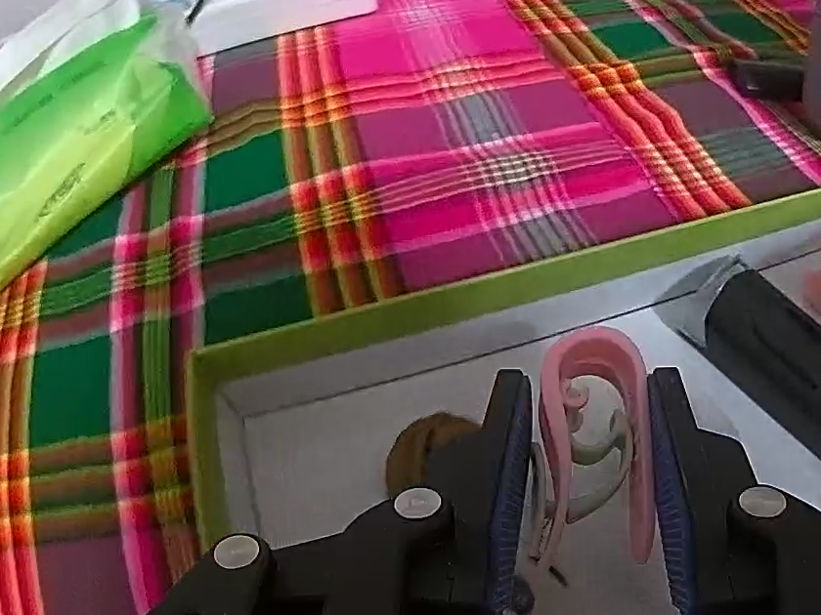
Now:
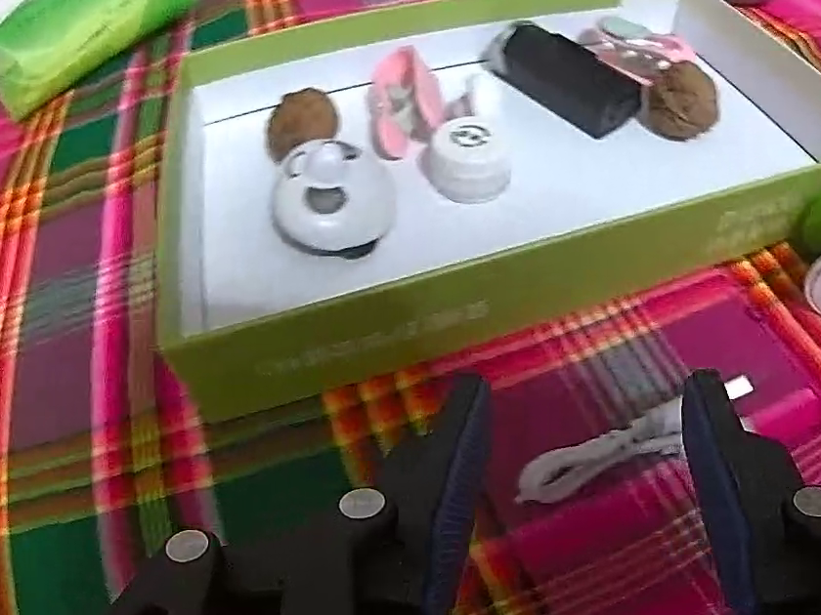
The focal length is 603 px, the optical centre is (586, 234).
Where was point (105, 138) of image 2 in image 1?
[97, 388]
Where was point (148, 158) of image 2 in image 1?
[169, 468]
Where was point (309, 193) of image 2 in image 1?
out of view
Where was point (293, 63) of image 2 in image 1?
[379, 344]
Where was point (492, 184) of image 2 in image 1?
hidden
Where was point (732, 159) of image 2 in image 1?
out of view
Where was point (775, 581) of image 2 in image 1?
on the gripper
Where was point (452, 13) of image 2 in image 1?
[634, 256]
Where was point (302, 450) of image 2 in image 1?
out of view
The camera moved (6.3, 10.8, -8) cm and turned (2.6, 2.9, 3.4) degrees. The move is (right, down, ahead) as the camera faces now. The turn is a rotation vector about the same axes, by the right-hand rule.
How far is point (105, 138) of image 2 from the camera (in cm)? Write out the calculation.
Same point in image 1: (97, 388)
Lens distortion: too large to triangulate
Depth ~ 20.6 cm
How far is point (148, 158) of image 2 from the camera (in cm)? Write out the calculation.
Same point in image 1: (169, 468)
Lens distortion: too large to triangulate
Depth ~ 19.9 cm
